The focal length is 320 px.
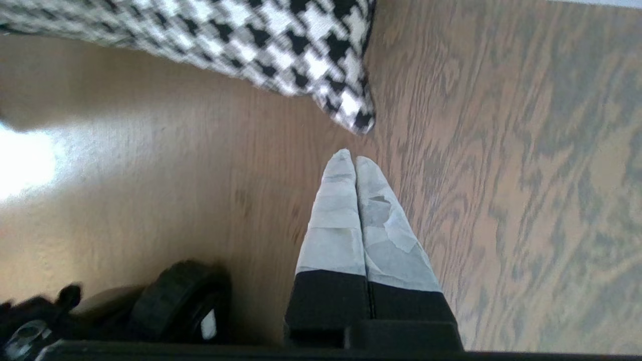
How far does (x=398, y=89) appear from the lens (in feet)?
0.986

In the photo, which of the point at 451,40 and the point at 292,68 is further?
the point at 451,40

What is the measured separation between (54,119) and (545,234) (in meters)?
0.690

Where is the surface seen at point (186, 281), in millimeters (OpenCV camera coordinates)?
(-176, 127, 410)

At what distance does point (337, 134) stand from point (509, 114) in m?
0.157

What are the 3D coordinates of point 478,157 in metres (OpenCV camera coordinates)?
(0.143, -0.022, 0.301)

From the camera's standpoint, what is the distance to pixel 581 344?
0.334 metres

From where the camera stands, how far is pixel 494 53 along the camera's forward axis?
26.6 centimetres

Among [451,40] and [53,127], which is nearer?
[451,40]

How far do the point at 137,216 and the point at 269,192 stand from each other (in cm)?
26.6

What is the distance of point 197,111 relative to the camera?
0.388 metres

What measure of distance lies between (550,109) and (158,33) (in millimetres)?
298

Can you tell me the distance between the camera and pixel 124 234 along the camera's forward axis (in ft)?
1.791

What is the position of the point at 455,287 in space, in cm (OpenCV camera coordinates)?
(14.7, 11.9, 36.2)

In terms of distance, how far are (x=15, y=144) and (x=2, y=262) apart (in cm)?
40.3

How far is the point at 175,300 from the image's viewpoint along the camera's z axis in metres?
0.390

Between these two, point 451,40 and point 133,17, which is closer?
point 133,17

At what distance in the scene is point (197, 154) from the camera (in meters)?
0.414

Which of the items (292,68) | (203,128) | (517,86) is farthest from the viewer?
(203,128)

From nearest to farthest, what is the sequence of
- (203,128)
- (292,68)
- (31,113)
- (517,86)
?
(292,68) < (517,86) < (203,128) < (31,113)

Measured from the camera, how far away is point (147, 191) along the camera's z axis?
1.581 ft

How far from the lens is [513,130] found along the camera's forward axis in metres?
0.282

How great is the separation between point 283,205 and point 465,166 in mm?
208
